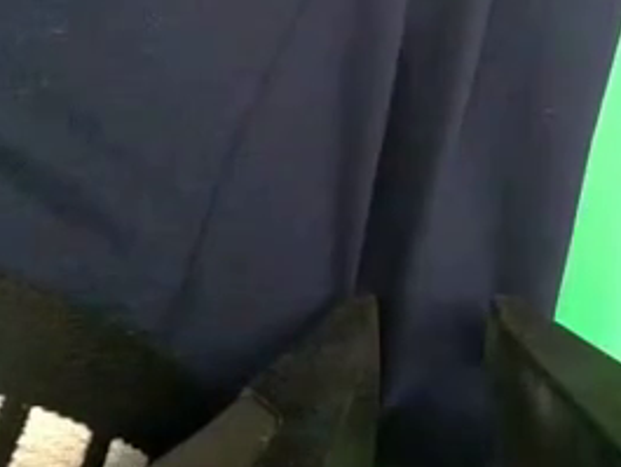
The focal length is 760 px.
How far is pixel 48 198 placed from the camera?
0.095m

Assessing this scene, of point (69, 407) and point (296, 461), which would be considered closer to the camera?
point (296, 461)

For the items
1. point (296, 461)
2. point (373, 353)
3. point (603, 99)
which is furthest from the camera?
point (603, 99)

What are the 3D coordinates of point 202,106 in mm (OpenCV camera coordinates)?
(-14, -17, 100)

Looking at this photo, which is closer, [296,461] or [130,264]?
[296,461]

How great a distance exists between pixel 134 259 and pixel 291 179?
0.076 feet

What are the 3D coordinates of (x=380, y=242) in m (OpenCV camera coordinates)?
(0.010, 0.001, 0.107)

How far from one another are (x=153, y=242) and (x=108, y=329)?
0.012 metres

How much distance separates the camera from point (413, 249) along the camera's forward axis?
10.6 cm

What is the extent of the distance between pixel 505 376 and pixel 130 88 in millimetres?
59

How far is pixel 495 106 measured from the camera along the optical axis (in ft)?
0.360

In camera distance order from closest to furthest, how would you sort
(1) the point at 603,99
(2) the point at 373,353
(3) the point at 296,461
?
(3) the point at 296,461 → (2) the point at 373,353 → (1) the point at 603,99

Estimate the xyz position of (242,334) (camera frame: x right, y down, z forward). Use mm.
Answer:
(-9, 13, 103)

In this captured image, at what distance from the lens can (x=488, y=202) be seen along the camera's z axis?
0.360ft

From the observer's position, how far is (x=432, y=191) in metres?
0.106

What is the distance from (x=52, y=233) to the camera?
95 mm

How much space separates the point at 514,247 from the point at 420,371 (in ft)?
0.075

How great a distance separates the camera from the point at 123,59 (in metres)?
0.096

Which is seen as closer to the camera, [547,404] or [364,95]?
[547,404]

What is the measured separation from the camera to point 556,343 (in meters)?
0.087

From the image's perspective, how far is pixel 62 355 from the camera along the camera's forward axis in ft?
0.310

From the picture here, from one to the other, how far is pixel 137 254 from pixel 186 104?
0.067 feet
